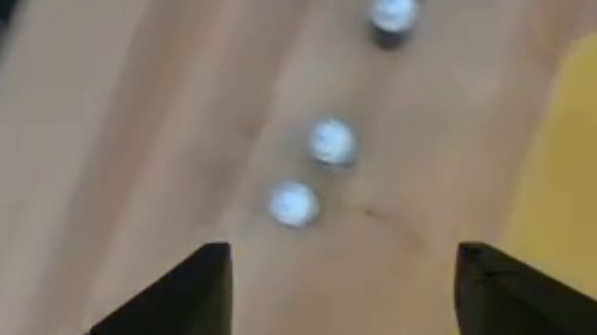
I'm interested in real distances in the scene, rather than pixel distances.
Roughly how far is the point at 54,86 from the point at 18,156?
3.9cm

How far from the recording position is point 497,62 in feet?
1.051

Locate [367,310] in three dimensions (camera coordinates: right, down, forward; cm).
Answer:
(3.1, 6.3, 30.8)

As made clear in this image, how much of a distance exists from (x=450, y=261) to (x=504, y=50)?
0.330ft

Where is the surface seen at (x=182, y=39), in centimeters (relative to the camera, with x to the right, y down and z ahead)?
(-5.7, -6.2, 33.7)

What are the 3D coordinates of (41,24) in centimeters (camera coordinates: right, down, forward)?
(-12.9, -7.2, 34.5)

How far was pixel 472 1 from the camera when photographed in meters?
0.326

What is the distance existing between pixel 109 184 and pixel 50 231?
0.118ft

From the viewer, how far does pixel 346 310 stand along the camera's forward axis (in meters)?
0.309

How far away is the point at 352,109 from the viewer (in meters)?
0.323

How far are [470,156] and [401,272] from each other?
60 millimetres

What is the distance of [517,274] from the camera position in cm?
9.5

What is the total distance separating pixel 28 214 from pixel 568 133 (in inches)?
9.99

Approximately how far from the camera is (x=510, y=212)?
30.9 centimetres

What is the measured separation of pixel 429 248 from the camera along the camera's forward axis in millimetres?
310

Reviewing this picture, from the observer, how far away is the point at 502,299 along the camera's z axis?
3.69 inches

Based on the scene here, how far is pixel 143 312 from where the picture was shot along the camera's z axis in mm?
80

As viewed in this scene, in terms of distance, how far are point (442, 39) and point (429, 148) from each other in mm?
52
